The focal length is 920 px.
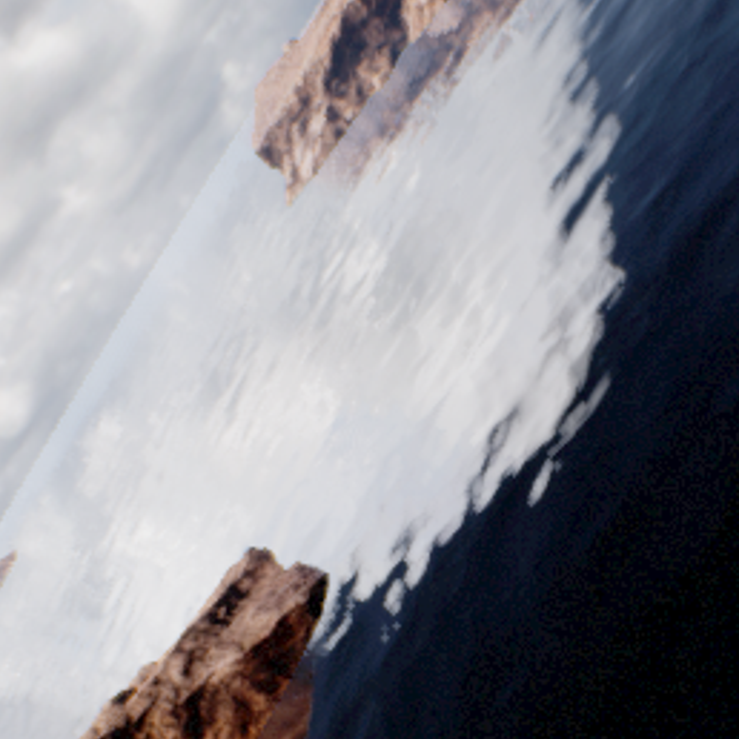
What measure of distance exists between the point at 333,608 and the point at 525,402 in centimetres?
2374

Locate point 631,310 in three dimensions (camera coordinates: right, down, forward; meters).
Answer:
(17.32, -3.58, 59.64)

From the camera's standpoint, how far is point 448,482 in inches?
2701

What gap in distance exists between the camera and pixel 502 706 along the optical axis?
4713 centimetres

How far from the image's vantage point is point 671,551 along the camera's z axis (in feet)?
140

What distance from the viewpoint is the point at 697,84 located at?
70449mm

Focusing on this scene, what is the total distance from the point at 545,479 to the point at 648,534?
40.6 ft

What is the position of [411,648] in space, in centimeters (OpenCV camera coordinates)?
(280, 1880, 5930)

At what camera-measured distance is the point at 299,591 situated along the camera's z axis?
77571 mm

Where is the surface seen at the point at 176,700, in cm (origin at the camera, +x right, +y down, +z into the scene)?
(-1541, 2715, 7421)

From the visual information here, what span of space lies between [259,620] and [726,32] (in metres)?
59.1

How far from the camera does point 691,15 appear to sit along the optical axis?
3099 inches

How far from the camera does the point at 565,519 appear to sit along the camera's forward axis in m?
52.3

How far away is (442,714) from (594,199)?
1704 inches

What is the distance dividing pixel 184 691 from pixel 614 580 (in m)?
43.1

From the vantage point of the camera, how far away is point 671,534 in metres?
43.4

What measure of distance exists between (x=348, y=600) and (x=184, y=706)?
1587 centimetres

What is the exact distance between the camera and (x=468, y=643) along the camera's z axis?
5372cm
